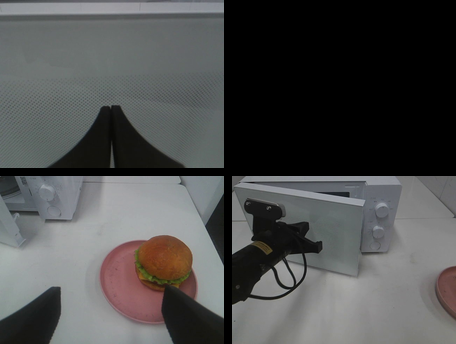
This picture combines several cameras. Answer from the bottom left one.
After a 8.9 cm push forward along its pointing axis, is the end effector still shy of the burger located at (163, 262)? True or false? True
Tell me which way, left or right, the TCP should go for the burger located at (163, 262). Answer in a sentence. I'm going with right.
